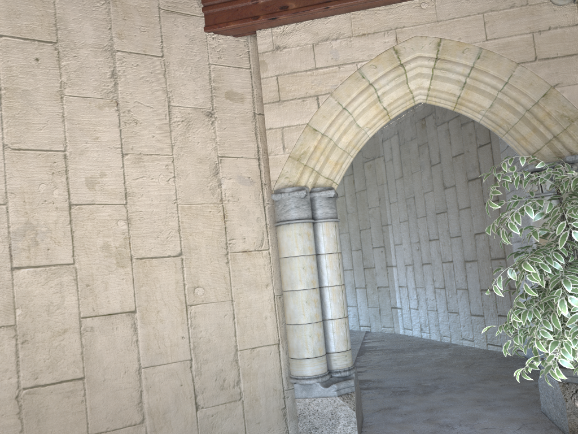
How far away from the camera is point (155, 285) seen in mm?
3194

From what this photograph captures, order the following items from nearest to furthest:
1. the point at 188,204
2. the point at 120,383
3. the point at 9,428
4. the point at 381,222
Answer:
the point at 9,428 → the point at 120,383 → the point at 188,204 → the point at 381,222

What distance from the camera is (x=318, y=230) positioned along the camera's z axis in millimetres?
3561

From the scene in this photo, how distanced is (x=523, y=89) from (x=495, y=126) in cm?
30

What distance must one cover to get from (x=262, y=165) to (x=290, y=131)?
13.1 inches

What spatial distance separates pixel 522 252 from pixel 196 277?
1983 mm

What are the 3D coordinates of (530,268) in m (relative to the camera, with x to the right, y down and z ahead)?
(0.96, 0.11, 1.98)

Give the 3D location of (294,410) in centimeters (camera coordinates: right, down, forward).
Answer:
(4, 123, 361)

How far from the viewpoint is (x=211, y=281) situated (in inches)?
133

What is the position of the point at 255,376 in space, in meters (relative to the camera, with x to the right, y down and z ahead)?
(-0.23, 0.95, 3.48)

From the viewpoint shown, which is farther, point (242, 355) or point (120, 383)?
point (242, 355)

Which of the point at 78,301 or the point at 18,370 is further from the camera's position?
the point at 78,301

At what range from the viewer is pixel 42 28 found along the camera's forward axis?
118 inches

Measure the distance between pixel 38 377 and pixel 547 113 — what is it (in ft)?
11.4

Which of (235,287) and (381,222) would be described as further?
(381,222)

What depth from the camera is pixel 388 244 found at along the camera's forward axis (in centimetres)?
825

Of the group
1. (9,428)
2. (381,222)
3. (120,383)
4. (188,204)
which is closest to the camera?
(9,428)

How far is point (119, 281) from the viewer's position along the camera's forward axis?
309cm

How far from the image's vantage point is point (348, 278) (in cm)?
920

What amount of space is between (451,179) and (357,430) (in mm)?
4181

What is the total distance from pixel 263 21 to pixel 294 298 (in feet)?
6.33

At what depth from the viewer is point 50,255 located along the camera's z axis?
2904 mm

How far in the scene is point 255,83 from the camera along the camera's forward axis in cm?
372
